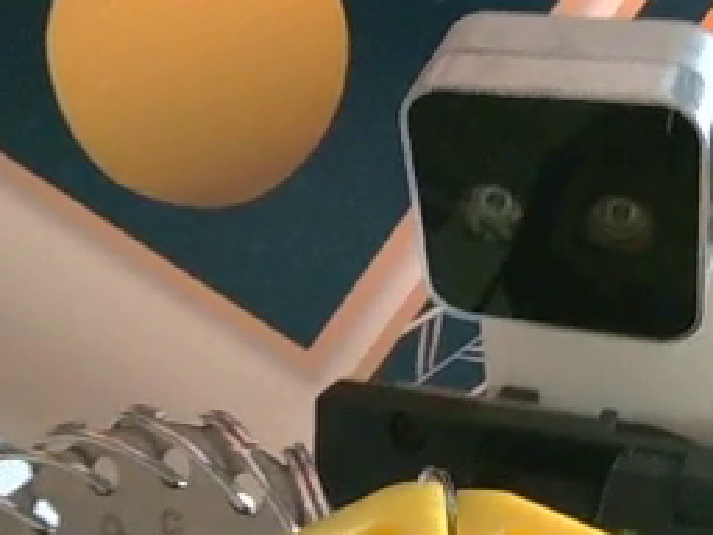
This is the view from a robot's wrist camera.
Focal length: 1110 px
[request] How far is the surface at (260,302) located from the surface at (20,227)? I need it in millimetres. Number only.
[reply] 153
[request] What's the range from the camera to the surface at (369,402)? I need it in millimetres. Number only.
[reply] 185
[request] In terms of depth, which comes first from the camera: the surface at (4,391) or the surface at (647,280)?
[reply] surface at (647,280)
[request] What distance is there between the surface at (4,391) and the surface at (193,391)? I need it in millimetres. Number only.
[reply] 115
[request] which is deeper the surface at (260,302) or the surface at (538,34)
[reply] surface at (260,302)
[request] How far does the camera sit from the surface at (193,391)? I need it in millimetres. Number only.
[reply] 711
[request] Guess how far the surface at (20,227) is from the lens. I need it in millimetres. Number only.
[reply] 688
